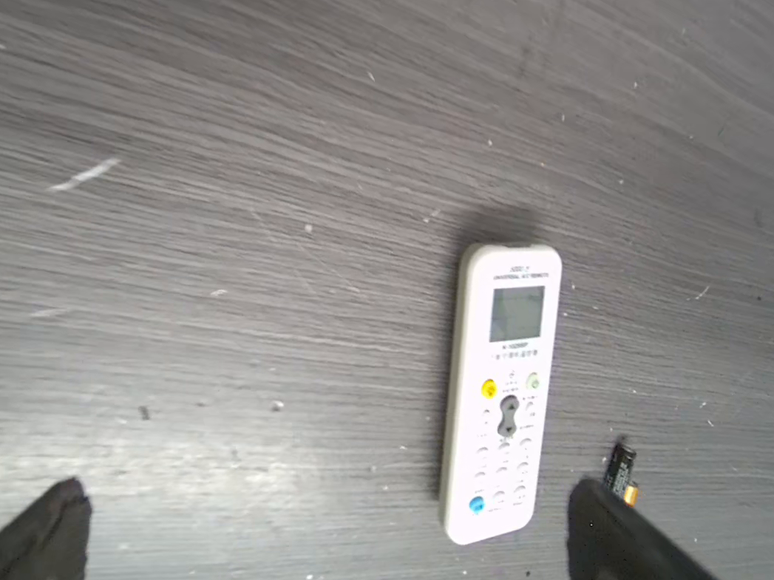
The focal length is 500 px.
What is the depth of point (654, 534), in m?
0.078
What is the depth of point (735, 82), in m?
0.285
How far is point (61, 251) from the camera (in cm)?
17.1
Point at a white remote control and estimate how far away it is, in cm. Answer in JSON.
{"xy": [508, 280], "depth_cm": 21.8}
